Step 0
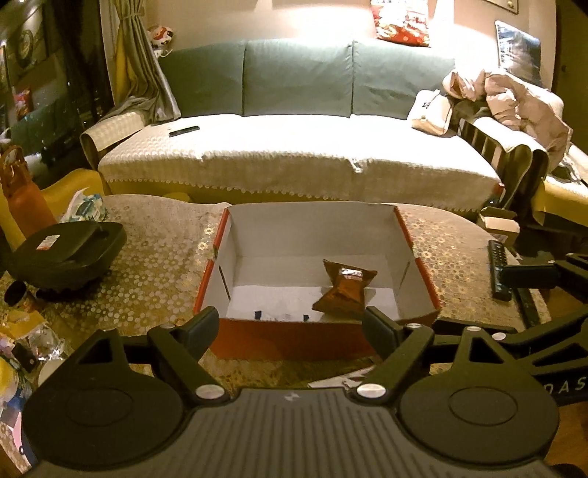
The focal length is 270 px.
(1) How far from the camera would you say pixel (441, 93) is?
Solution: ~1174 mm
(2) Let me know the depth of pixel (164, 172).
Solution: ~1137 mm
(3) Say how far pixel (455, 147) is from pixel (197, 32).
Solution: ~1720 mm
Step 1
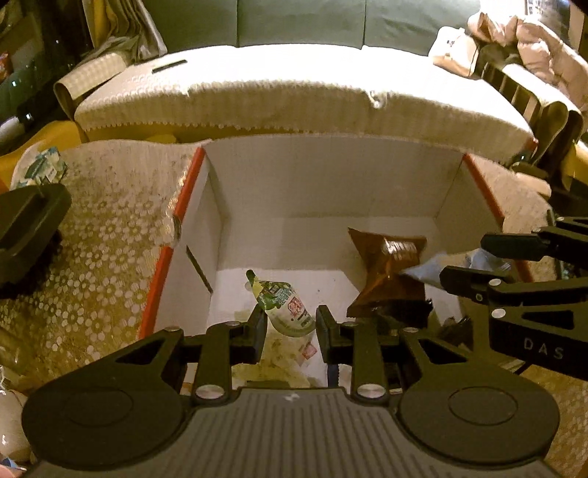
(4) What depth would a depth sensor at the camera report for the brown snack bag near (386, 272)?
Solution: ~223 mm
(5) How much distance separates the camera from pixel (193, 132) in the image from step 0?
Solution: ~1265 mm
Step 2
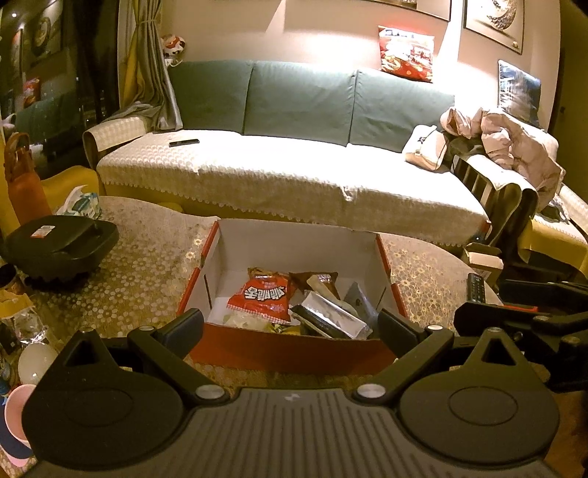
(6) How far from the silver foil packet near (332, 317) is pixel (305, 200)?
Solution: ~781 mm
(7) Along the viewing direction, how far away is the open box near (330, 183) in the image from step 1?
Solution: ~288 mm
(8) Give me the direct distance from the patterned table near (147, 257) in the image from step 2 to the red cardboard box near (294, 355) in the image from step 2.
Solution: ~386 mm
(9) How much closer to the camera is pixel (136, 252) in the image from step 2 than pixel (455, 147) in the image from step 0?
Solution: 543 mm
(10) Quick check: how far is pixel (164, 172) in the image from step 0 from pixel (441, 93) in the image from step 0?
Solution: ~1487 mm
